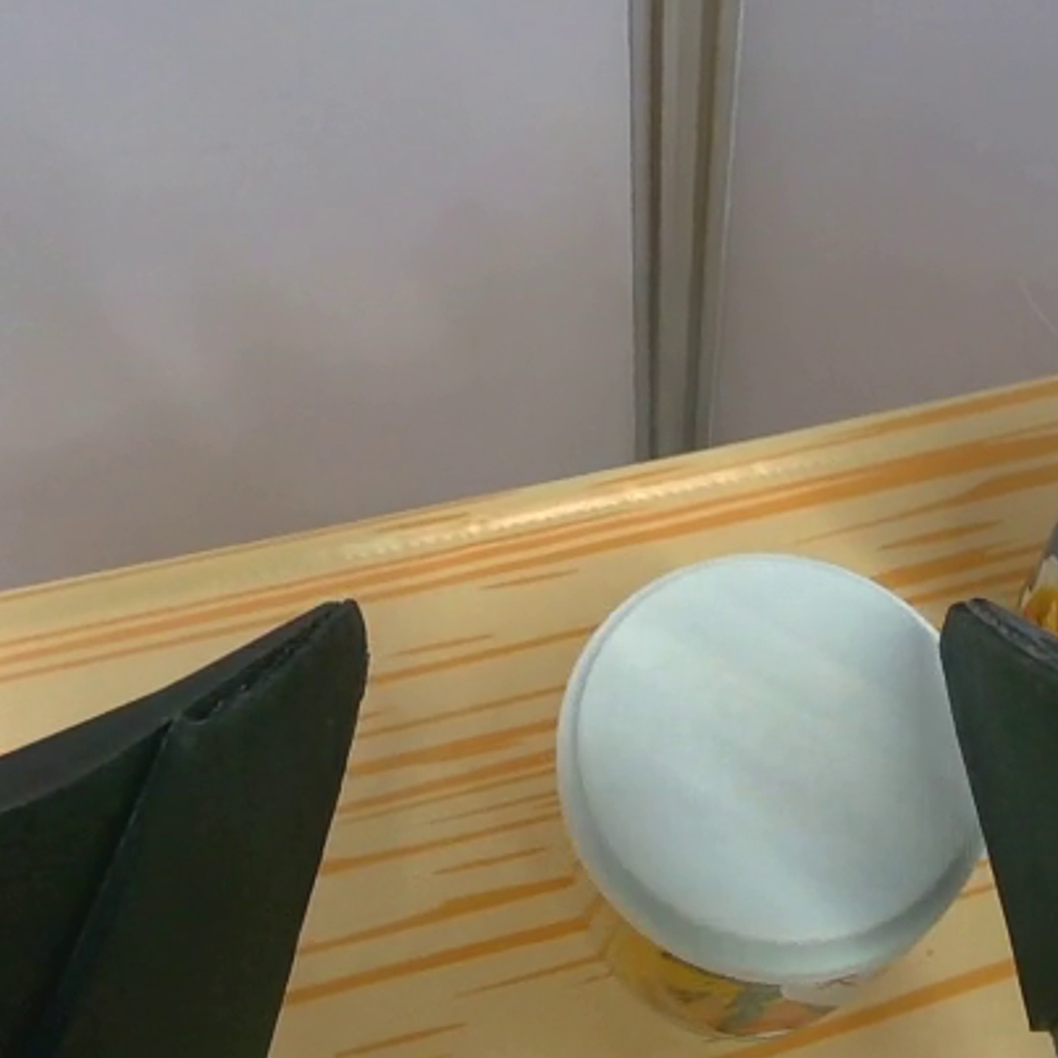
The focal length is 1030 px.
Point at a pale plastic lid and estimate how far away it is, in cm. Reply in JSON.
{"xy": [765, 788], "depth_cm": 15.1}
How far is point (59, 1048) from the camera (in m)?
0.074
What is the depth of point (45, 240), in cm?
28.7
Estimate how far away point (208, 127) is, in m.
0.295
